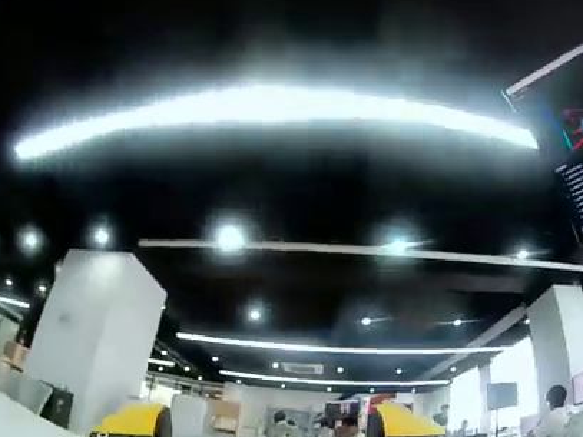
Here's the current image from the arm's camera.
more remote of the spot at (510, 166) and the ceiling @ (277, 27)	the spot at (510, 166)
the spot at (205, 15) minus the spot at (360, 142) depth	-0.70 meters
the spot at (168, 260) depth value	3.82 meters
